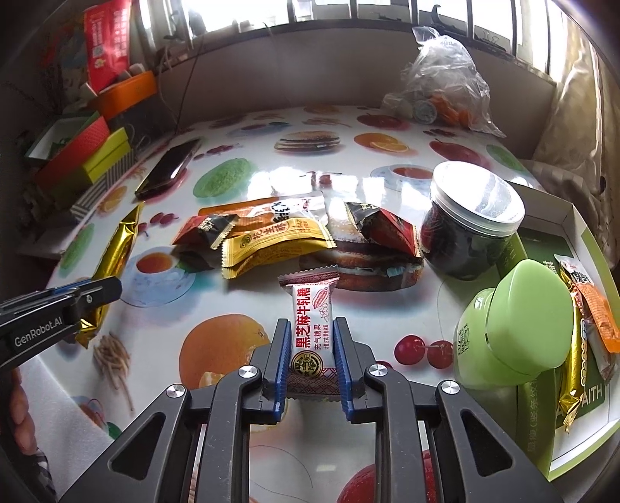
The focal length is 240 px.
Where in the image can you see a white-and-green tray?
(574, 217)

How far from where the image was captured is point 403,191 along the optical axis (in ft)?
0.709

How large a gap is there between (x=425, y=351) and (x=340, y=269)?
7.9 cm

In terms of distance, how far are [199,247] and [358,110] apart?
1.374ft

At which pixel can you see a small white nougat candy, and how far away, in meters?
(310, 321), 0.112 meters

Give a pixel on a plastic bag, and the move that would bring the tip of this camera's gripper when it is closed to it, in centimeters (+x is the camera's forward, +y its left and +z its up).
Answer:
(442, 85), offset (15.2, -23.3, 34.9)

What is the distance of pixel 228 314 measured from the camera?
150 millimetres

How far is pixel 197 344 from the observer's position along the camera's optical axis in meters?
0.138

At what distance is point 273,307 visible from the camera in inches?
5.96

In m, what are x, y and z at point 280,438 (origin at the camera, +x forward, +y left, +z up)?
(0.101, 0.015, -0.093)

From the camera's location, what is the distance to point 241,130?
1.284 feet

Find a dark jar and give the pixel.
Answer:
(465, 228)

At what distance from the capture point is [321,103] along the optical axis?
0.464m

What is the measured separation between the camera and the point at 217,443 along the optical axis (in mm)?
44

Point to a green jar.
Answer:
(515, 329)

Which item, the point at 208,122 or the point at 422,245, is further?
the point at 208,122

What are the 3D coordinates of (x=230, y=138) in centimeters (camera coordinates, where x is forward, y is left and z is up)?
(36.9, 14.1, 22.4)

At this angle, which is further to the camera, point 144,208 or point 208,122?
point 208,122

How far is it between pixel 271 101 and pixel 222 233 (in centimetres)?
47.1

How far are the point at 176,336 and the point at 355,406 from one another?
13.2 cm

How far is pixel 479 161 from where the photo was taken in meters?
0.256
